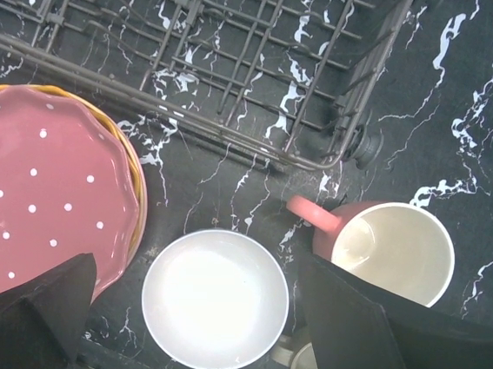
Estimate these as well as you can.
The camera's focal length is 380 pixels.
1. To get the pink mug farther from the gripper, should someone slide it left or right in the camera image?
right
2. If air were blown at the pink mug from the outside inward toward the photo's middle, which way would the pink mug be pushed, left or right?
left
